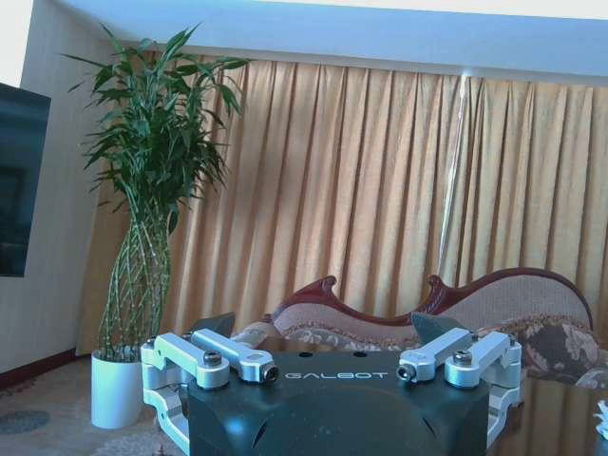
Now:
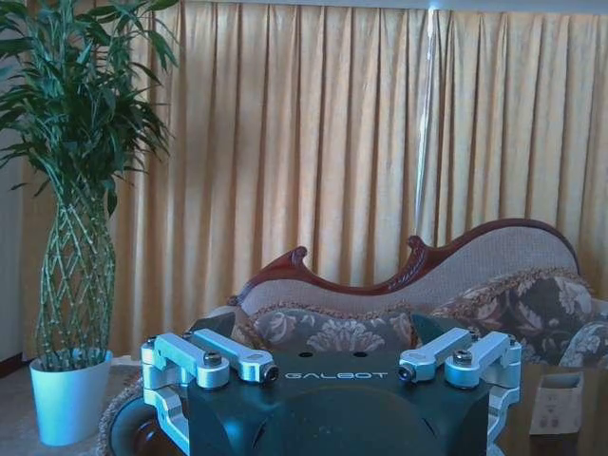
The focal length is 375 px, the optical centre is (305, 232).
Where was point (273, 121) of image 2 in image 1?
[315, 163]
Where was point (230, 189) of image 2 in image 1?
[272, 220]
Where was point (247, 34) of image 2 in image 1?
[300, 89]
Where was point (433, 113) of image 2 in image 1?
[461, 166]
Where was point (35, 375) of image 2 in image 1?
[95, 363]
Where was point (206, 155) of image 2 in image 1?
[254, 188]
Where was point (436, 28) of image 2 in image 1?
[468, 93]
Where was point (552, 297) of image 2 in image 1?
[559, 343]
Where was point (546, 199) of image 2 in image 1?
[567, 254]
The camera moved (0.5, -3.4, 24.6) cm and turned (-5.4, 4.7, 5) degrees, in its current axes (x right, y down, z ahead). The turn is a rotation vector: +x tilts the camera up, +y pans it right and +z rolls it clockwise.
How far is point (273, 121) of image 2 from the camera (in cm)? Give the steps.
In image 1: (315, 163)
Lens distortion: small
Without the rotation = (315, 163) rotated by (5.4, -4.7, -5) degrees = (276, 126)
Parallax in y = 126 − 121 = 5 px, too small to triangulate
Estimated depth ≈ 232.0 cm
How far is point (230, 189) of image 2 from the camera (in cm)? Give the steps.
In image 1: (272, 220)
Lens distortion: small
Without the rotation = (272, 220) rotated by (5.4, -4.7, -5) degrees = (238, 188)
Parallax in x = 238 − 230 = 8 px, too small to triangulate
Estimated depth ≈ 234.8 cm
